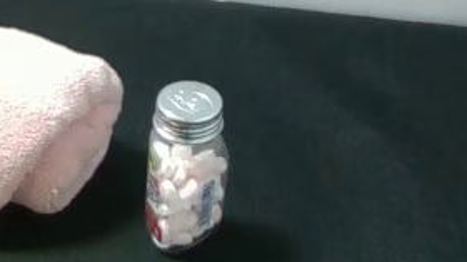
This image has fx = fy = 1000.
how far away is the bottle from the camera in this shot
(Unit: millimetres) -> About 475 millimetres
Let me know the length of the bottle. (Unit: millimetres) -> About 87 millimetres
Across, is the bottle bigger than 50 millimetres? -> No
